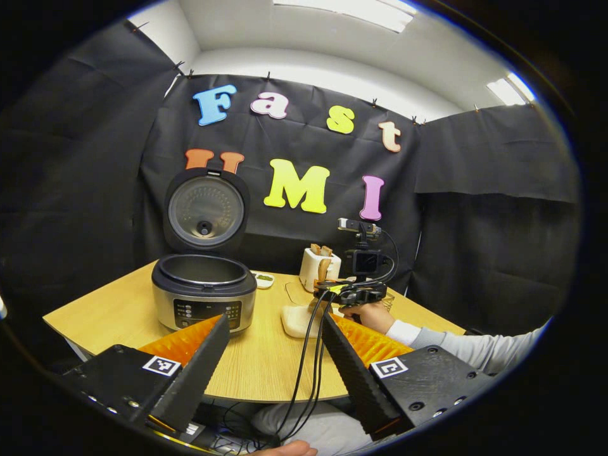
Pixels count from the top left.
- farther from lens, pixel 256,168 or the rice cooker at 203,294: pixel 256,168
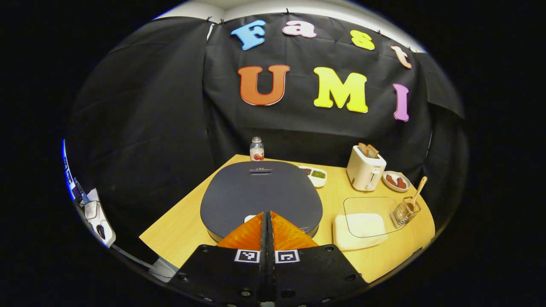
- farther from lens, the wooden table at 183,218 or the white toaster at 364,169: the white toaster
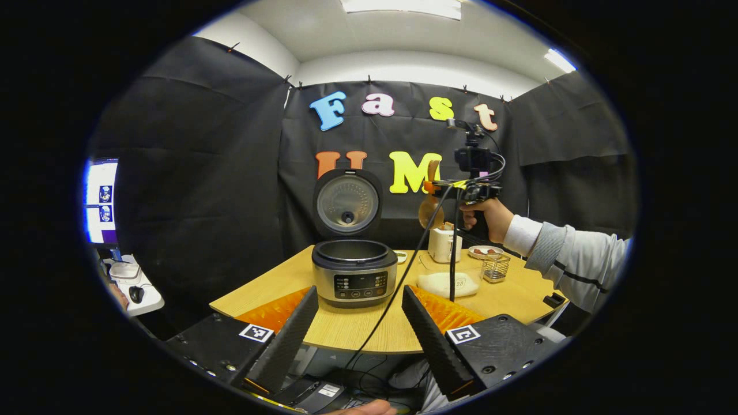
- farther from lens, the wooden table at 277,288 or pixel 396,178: pixel 396,178
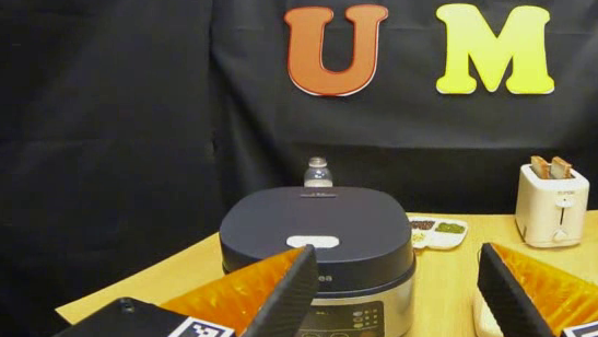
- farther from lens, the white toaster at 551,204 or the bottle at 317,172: the bottle
